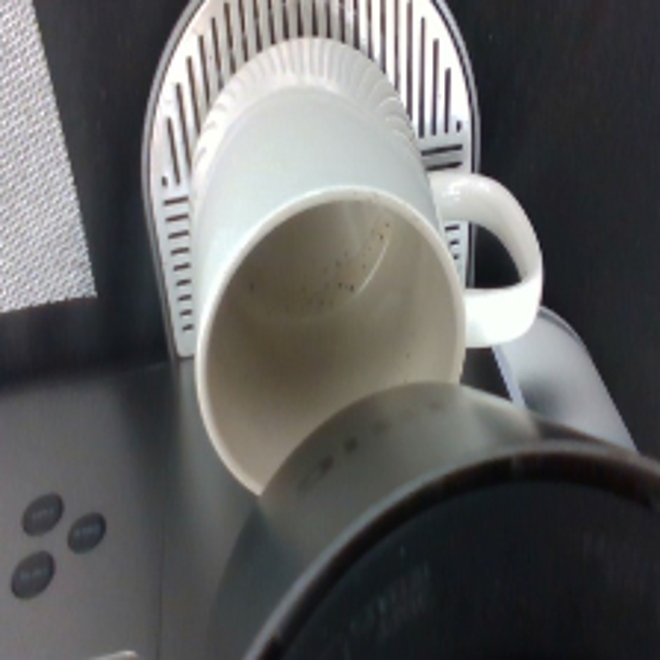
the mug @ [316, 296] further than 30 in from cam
No
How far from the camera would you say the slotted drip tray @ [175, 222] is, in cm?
32.1 cm
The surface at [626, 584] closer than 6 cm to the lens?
No
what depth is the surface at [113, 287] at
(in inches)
13.8 in
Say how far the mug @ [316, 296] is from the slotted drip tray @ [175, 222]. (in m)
0.068 m
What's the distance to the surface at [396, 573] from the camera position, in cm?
9.8 cm
